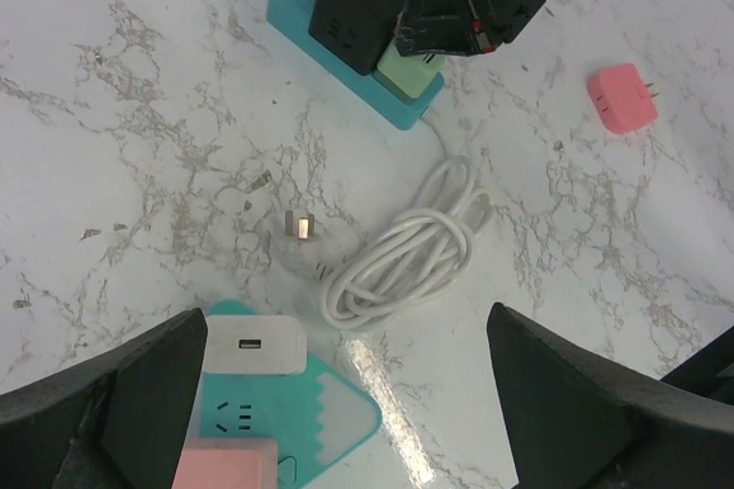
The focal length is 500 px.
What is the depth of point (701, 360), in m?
0.456
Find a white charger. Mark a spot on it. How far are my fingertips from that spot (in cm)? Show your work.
Where the fingertips would meet: pixel (345, 321), depth: about 14.9 cm
White charger: pixel (246, 345), depth: about 26.9 cm
Ahead = object depth - fingertip depth = 26.9 - 14.9 = 12.0 cm
Right of the fingertips: about -5.5 cm
Down from the fingertips: about 2.8 cm
Straight-line distance = sqrt(ahead^2 + right^2 + down^2) = sqrt(12.0^2 + (-5.5)^2 + 2.8^2) = 13.5 cm
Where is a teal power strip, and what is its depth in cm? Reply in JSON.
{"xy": [290, 0], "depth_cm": 39.6}
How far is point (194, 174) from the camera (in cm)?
37.6
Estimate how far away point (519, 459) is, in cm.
12.3
